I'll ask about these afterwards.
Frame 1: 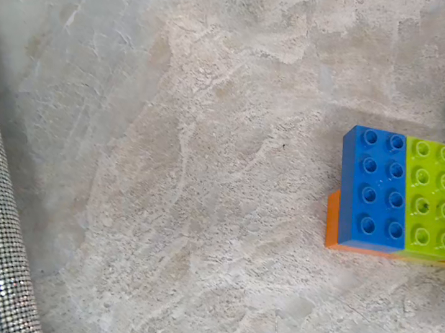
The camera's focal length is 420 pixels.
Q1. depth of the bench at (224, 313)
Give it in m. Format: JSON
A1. {"value_m": 0.233}

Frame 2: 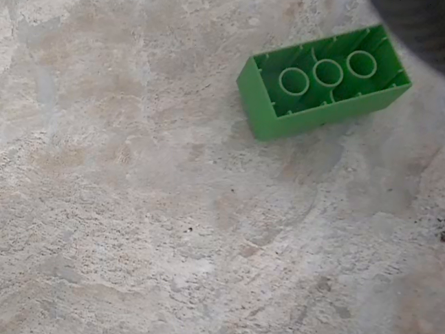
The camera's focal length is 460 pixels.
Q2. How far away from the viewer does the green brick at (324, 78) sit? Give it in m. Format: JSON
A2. {"value_m": 0.239}

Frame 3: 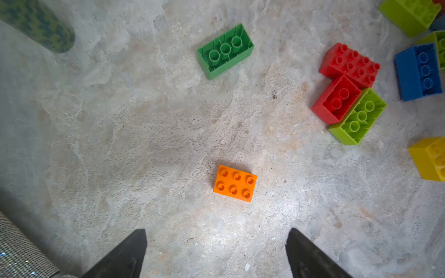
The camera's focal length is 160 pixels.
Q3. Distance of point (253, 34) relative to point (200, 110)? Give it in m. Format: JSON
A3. {"value_m": 0.120}

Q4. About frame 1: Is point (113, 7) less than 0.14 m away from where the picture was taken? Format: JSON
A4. {"value": false}

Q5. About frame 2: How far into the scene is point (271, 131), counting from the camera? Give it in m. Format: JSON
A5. {"value_m": 0.225}

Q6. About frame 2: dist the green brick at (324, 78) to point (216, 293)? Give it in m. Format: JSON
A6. {"value_m": 0.103}

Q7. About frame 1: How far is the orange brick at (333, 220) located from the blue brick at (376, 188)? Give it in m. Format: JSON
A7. {"value_m": 0.034}

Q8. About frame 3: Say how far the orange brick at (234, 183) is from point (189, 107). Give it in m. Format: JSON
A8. {"value_m": 0.106}

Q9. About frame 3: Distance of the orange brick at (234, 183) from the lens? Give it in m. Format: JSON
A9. {"value_m": 0.184}

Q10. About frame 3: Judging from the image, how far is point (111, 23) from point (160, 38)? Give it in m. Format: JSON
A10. {"value_m": 0.063}

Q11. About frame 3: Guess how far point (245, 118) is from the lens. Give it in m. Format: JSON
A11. {"value_m": 0.206}

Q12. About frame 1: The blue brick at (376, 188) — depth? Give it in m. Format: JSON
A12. {"value_m": 0.223}

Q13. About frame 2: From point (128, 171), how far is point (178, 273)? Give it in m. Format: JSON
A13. {"value_m": 0.049}

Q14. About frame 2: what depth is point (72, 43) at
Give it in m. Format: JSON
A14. {"value_m": 0.228}

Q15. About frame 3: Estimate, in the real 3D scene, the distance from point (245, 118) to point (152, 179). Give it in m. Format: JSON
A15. {"value_m": 0.141}

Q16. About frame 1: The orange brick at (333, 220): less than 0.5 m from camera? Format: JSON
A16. {"value": true}

